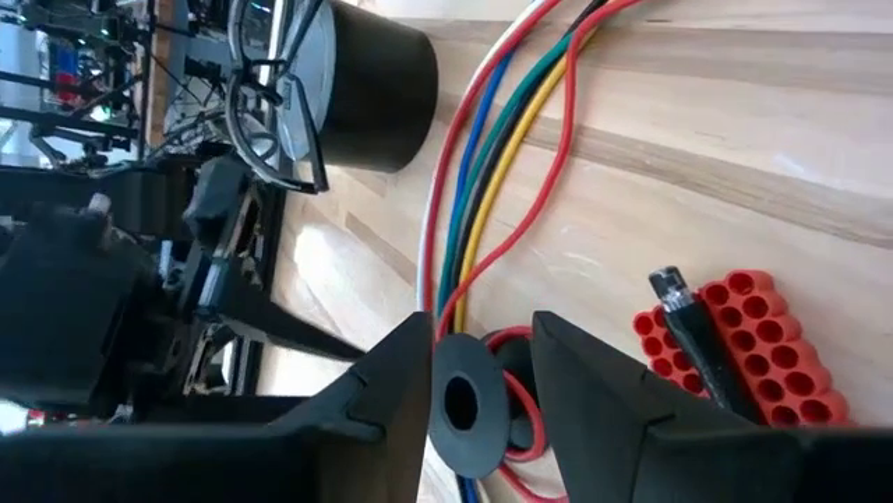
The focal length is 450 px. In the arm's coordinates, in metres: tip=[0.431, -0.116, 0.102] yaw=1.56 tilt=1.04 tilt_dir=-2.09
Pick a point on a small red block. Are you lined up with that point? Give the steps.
Small red block: at (738, 348)
Where the gripper would land, going straight down: (664, 313)
Offset right in the image: about 0.018 m
Offset up in the image: about -0.011 m
Image right, in the arm's axes = (cos(yaw), sin(yaw)) = (cos(1.56), sin(1.56)) = (0.011, 1.000)
Image up, in the arm's axes = (-sin(yaw), cos(yaw)) = (-1.000, 0.011)
Move = offset right * image right + offset up * image up = 0.018 * (0.011, 1.000) + (-0.011) * (-1.000, 0.011) = (0.011, 0.018) m
Target = tip + move = (0.431, -0.116) + (0.011, 0.018) = (0.442, -0.098) m
Length of the move = sqrt(0.011^2 + 0.018^2) = 0.021 m
Lined up (within 0.02 m)? 0.021 >= 0.02, so no
